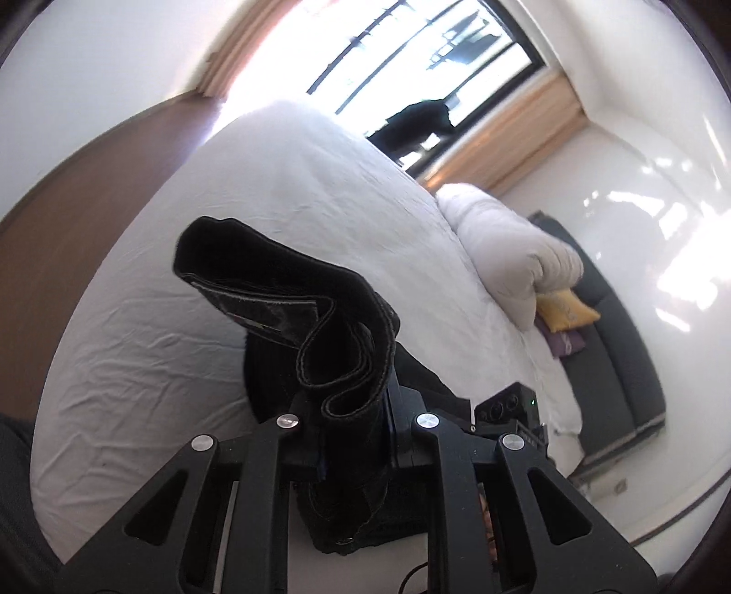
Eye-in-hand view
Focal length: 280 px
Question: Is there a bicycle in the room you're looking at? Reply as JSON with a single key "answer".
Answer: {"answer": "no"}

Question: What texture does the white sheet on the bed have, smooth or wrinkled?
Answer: Wrinkled

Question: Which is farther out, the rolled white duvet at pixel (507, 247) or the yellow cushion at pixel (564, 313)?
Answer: the yellow cushion

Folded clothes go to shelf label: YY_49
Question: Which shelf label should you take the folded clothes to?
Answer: The folded clothes should go to the shelf labelled YY_49.

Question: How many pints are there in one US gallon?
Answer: There are 8 US pints in one US gallon.

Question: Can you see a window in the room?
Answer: Yes, beyond the bed.

